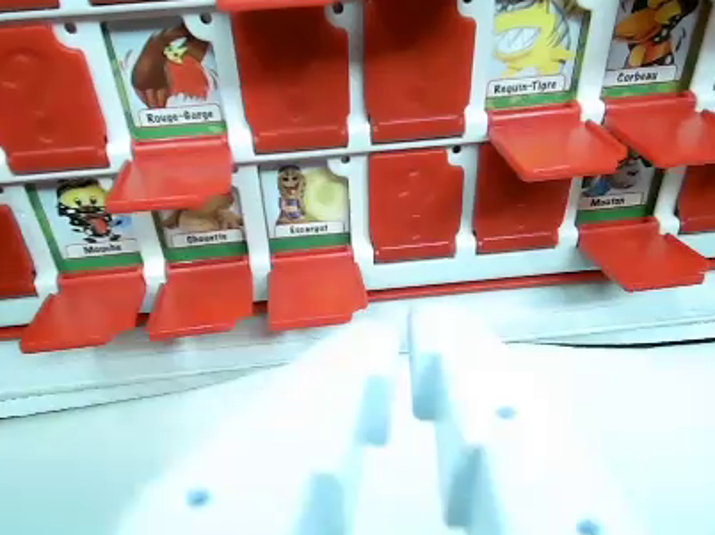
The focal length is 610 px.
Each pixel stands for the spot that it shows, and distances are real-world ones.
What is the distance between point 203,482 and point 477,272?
5.75 inches

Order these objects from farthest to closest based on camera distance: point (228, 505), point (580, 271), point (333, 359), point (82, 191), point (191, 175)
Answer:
point (580, 271) → point (82, 191) → point (191, 175) → point (333, 359) → point (228, 505)

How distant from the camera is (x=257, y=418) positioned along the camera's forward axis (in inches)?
2.98

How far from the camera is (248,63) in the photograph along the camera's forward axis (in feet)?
0.499

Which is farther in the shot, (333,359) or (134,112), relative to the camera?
(134,112)

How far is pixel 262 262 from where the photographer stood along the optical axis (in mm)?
188

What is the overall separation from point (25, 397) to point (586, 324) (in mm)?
189

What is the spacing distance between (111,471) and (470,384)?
0.541 ft

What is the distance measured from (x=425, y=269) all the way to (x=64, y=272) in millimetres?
111

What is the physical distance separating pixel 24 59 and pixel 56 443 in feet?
0.421

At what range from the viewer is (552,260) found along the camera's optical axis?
199mm

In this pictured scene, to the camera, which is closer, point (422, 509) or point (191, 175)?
point (191, 175)

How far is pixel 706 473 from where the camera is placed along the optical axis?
213mm

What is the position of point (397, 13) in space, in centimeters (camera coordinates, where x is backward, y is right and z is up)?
(-15.0, 1.0, 6.2)

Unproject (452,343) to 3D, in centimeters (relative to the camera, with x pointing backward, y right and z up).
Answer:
(-9.5, 1.5, -1.2)

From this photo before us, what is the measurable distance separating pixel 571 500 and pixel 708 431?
0.185 m

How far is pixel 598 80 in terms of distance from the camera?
0.553 ft

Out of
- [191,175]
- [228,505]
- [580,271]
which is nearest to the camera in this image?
[228,505]

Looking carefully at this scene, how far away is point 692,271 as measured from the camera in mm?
176

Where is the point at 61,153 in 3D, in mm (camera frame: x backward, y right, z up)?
(-160, -78, 30)

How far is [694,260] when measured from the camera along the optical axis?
7.06 inches

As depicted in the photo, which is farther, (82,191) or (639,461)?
(639,461)

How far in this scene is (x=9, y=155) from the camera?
159mm
